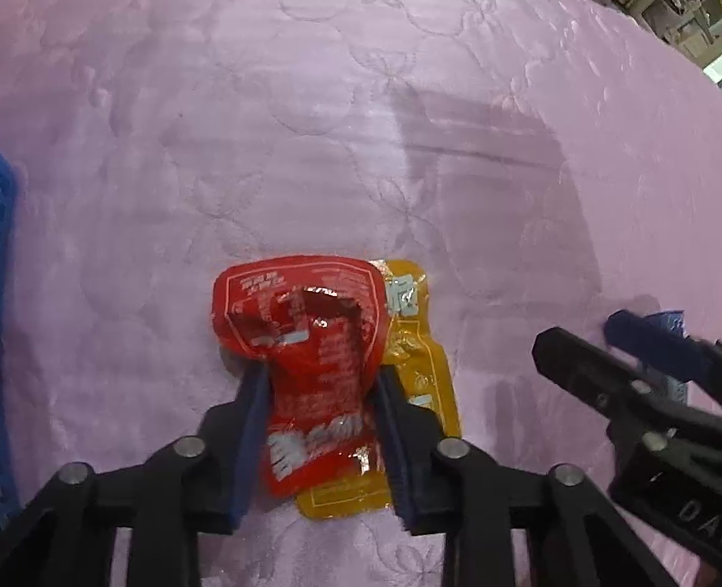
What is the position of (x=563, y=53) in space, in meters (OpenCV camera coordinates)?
(0.149, -0.164, 0.211)

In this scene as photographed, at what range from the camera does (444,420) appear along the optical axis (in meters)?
0.134

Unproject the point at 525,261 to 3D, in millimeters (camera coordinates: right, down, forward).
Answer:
(75, -14, 167)

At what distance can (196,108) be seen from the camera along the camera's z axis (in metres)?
0.145

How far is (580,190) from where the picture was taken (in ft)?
0.606

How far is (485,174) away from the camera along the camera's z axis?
0.170 meters

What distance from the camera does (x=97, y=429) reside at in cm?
11.4

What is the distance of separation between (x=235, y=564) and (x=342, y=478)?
57mm

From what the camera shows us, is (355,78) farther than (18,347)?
Yes

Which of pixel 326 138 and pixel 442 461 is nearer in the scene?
pixel 442 461

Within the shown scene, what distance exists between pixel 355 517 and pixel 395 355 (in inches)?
2.52

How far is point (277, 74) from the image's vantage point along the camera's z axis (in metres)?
0.156

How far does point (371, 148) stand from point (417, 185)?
25 millimetres

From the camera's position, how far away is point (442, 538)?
135 mm

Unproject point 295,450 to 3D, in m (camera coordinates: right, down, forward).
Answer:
(-0.020, 0.050, 0.115)

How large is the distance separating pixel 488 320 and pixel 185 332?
0.390 ft

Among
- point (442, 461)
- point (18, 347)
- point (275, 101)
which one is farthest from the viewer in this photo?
point (275, 101)

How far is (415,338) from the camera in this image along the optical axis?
13.7cm

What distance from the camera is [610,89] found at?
21.7 centimetres

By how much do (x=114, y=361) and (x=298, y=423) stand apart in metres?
0.072

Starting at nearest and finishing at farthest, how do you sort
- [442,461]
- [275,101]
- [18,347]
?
[442,461] → [18,347] → [275,101]

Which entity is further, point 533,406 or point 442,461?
point 533,406

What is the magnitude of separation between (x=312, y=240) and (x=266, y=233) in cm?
1.7
